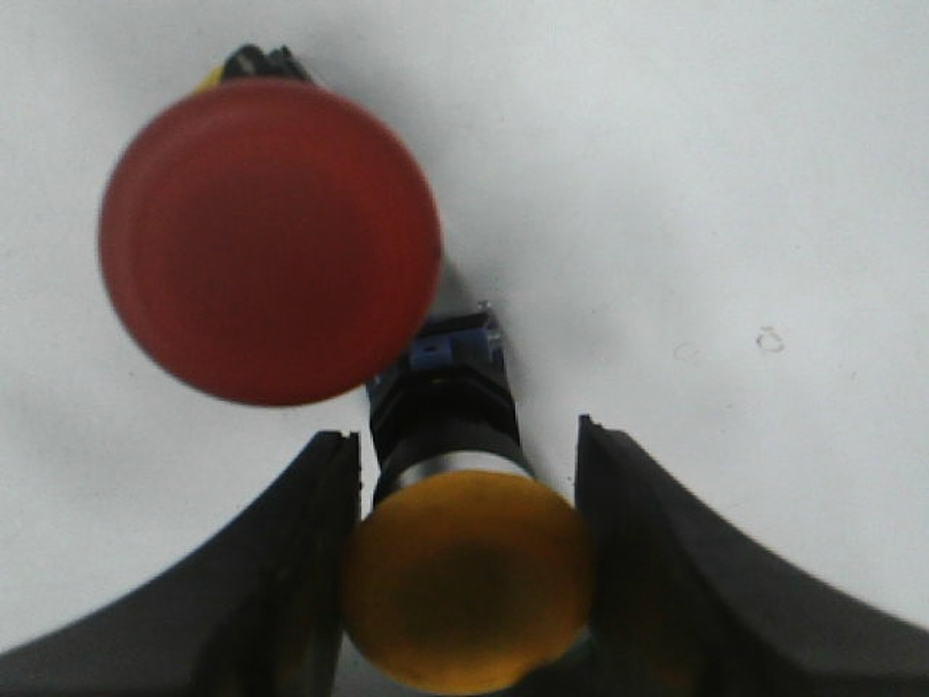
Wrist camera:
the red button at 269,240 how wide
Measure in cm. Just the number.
3.8

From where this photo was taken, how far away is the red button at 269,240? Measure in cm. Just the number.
7.9

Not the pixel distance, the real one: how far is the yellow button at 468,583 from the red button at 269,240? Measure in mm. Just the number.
54

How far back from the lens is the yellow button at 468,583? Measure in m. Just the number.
0.099

